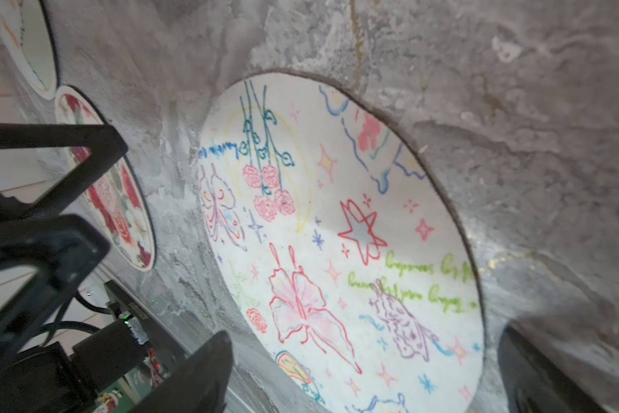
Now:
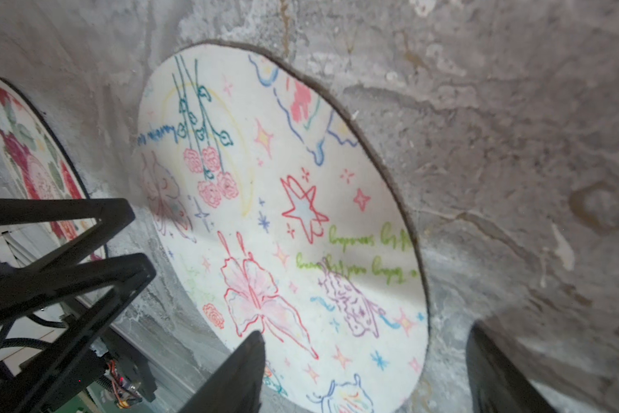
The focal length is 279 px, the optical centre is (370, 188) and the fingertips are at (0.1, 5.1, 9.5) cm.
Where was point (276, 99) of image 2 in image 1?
[344, 128]
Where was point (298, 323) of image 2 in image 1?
[344, 337]
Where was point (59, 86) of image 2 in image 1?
[127, 98]
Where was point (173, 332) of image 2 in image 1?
[213, 330]
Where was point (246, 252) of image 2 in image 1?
[297, 266]
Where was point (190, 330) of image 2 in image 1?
[230, 330]
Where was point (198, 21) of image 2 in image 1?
[270, 51]
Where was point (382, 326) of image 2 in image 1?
[433, 351]
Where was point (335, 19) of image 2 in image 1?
[411, 58]
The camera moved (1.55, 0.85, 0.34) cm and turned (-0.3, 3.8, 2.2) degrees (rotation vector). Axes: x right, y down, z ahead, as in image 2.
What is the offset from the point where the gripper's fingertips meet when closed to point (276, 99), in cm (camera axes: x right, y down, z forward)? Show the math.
Match in image 1: (344, 128)
Lens distortion: small
With the camera's turn undone = (344, 128) rotated by (0.3, -3.8, -2.2) degrees = (323, 127)
Parallax in x = 323 - 276 = 47 px
Pixels from centre = 323 - 370 = -47 px
Depth = (focal length · move right - pixels from centre · move ahead) / parallax = (279 · 1.55 - (-47) · 0.34) / 47 = (432.45 - (-15.98)) / 47 = 448.43 / 47 = 9.5 cm
Right of the camera ≈ -3.2 cm
Down from the camera ≈ -2.8 cm
From the fingertips = (right, down, depth) - fingertips = (-3.2, -2.8, 9.5) - (0.1, 5.1, 9.5) = (-3.3, -7.9, 0.0) cm
Would closing now pinch that exact spot? no
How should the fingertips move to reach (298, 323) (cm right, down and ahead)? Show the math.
Match in image 1: (344, 337)
Lens distortion: small
With the camera's turn undone = (344, 337) rotated by (0.3, -3.8, -2.2) degrees = (331, 338)
Parallax in x = 331 - 298 = 33 px
Pixels from centre = 331 - 370 = -39 px
Depth = (focal length · move right - pixels from centre · move ahead) / parallax = (279 · 1.55 - (-39) · 0.34) / 33 = (432.45 - (-13.26)) / 33 = 445.71 / 33 = 13.5 cm
Right of the camera ≈ -3.4 cm
Down from the camera ≈ 6.1 cm
From the fingertips = (right, down, depth) - fingertips = (-3.4, 6.1, 13.5) - (0.1, 5.1, 9.5) = (-3.5, 1.0, 4.0) cm
Would closing now pinch that exact spot? no
